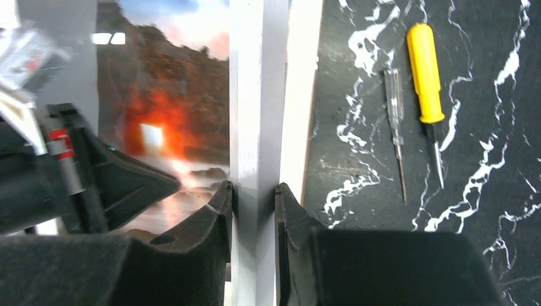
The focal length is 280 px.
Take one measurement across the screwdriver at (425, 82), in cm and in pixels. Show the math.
Physical size ≈ 15.4 cm
Endpoints: (418, 24), (440, 186)
Apparent size = √((440 - 418)² + (186 - 24)²) = 163 px
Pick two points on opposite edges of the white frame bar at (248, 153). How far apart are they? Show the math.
Physical size ≈ 2.5 cm
Endpoints: (230, 153), (280, 153)
Apparent size = 280 - 230 = 50 px
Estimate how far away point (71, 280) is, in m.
0.030
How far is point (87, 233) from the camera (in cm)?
21.6
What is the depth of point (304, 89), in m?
0.256
